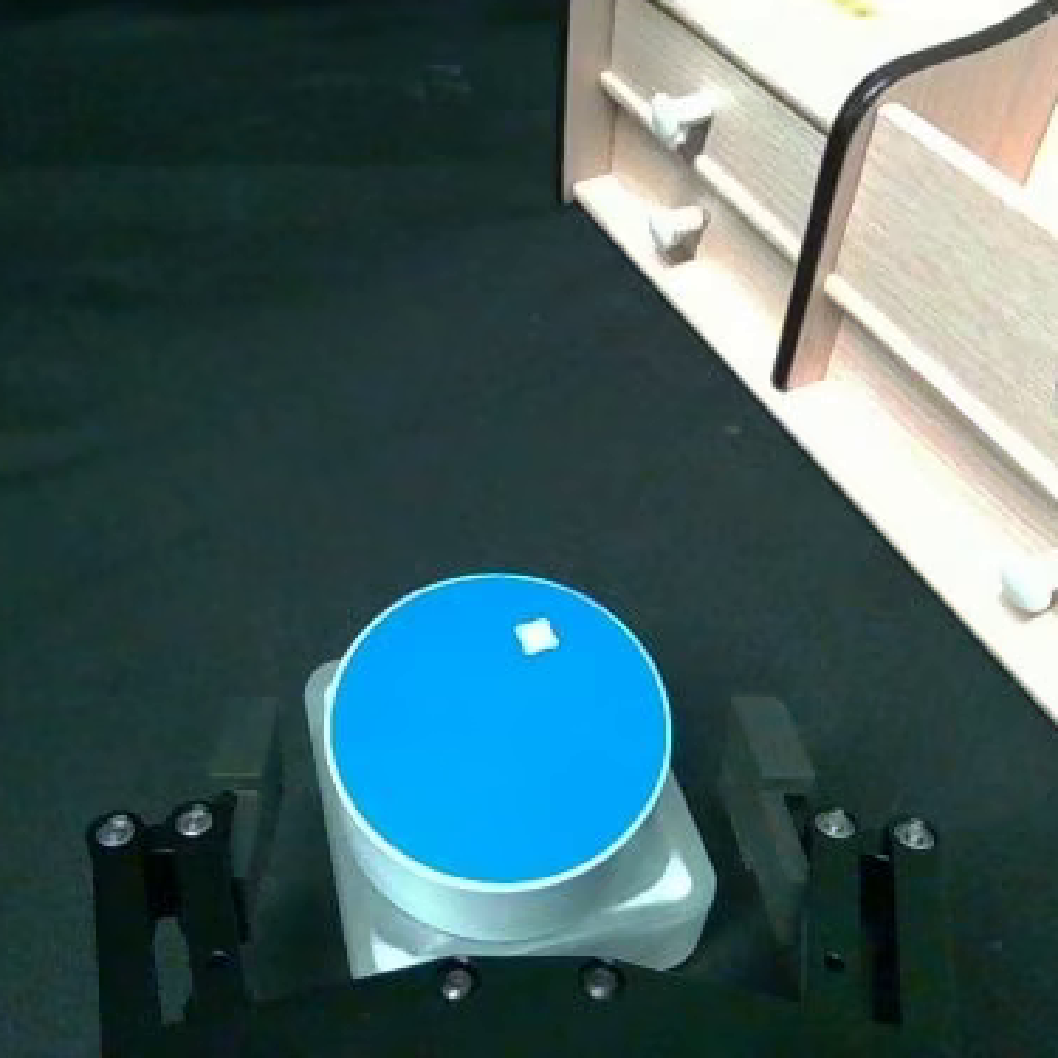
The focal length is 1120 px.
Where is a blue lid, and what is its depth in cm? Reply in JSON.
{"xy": [500, 740], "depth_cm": 15.5}
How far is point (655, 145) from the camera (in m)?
0.326
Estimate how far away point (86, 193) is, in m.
0.377
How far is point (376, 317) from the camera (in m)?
0.327
